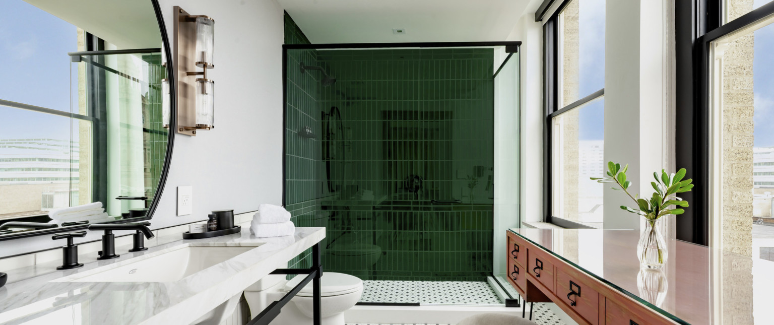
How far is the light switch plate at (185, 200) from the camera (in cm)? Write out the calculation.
Opposite edges: (184, 185), (184, 215)
Actual size ≈ 12.3 cm
Size in pixels = 215 - 185 = 30 px
Focal length ≈ 380 px
Depth = focal length * actual size / size in pixels = 380 * 12.3 / 30 = 155.8 cm
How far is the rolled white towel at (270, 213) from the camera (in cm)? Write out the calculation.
Opposite edges: (255, 215), (291, 217)
Actual size ≈ 14.1 cm
Size in pixels = sqrt((291 - 255)^2 + (217 - 215)^2) = 36 px
Depth = focal length * actual size / size in pixels = 380 * 14.1 / 36 = 148.8 cm
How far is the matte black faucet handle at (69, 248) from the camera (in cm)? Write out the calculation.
Opposite edges: (69, 232), (69, 269)
Actual size ≈ 8.8 cm
Size in pixels = 269 - 232 = 37 px
Depth = focal length * actual size / size in pixels = 380 * 8.8 / 37 = 90.4 cm
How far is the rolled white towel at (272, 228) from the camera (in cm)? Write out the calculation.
Opposite edges: (250, 228), (295, 230)
Actual size ≈ 17.3 cm
Size in pixels = sqrt((295 - 250)^2 + (230 - 228)^2) = 45 px
Depth = focal length * actual size / size in pixels = 380 * 17.3 / 45 = 146.1 cm
